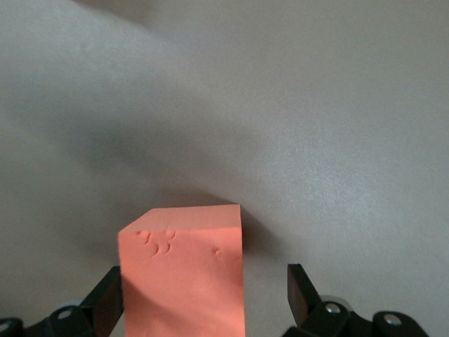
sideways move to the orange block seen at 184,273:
9 millimetres to the left.
